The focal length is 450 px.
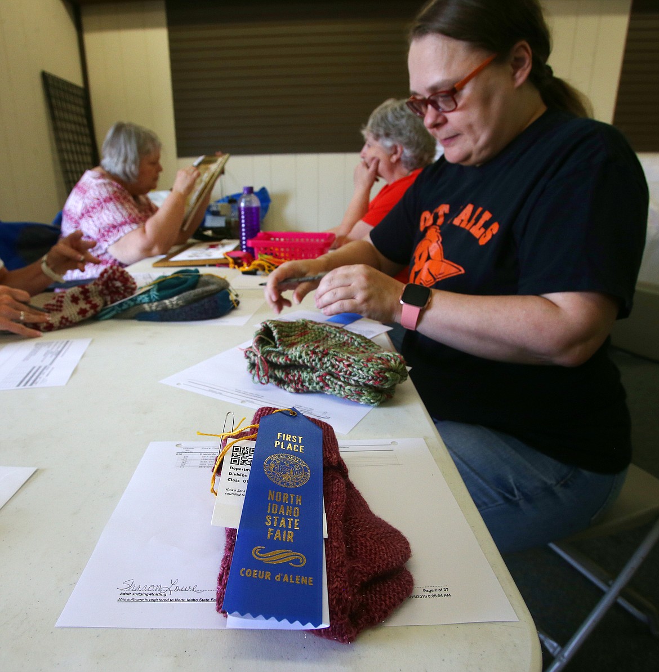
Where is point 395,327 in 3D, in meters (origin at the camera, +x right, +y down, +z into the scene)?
(0.22, -0.03, 1.54)

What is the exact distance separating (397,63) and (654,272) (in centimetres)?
181

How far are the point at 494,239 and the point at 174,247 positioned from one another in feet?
5.63

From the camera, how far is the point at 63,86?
260cm

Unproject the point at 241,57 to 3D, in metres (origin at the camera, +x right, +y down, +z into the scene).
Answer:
(-0.52, -1.67, 2.71)

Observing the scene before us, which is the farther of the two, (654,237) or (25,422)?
(654,237)

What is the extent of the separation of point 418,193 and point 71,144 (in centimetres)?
245

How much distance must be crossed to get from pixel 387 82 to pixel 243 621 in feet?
9.69

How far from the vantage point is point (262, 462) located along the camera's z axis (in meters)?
0.46

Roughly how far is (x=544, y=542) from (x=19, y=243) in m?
1.79

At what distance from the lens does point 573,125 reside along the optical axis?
0.80 m

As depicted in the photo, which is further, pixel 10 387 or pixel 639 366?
pixel 639 366

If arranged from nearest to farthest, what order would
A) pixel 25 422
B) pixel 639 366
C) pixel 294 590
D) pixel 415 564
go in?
pixel 294 590 → pixel 415 564 → pixel 25 422 → pixel 639 366

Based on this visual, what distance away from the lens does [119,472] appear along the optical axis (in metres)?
0.54

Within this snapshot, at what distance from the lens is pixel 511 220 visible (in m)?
0.83

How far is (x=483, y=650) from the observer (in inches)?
13.3

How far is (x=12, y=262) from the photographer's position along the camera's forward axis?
5.05 feet

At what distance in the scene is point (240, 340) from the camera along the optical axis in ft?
3.24

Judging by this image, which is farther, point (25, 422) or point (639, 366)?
point (639, 366)

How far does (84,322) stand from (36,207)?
1.75 m

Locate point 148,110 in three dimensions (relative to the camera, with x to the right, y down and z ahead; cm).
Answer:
(-114, -143, 287)

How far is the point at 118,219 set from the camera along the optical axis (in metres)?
1.85

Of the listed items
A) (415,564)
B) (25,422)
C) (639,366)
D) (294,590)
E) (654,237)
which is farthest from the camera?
(639,366)
